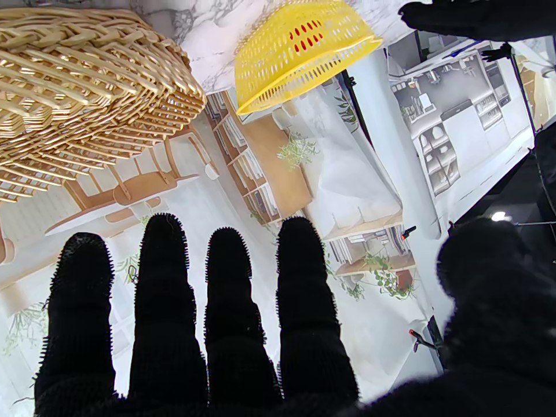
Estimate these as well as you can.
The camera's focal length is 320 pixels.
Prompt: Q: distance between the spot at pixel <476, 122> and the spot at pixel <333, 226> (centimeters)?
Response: About 246.1 cm

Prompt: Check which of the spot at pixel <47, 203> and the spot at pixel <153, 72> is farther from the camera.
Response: The spot at pixel <47, 203>

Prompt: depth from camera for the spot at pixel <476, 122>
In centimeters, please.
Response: About 297.0 cm

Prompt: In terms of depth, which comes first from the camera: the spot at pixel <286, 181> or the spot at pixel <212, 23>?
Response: The spot at pixel <212, 23>

